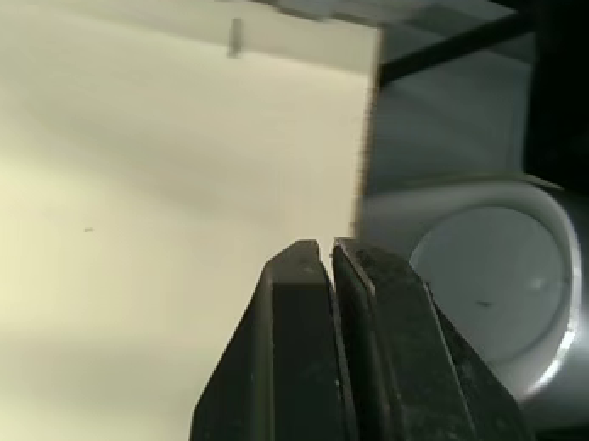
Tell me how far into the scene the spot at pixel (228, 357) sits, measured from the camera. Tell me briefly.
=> 7.2cm, roughly.
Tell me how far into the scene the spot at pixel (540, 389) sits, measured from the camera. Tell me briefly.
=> 22.3cm, roughly.
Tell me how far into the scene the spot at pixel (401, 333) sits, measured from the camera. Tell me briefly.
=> 6.9cm, roughly.
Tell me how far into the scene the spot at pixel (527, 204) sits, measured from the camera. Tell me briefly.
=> 24.5cm, roughly.
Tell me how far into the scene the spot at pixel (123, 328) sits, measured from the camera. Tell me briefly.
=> 13.4cm, roughly.
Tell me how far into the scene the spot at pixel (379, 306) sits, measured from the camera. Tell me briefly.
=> 7.2cm, roughly.
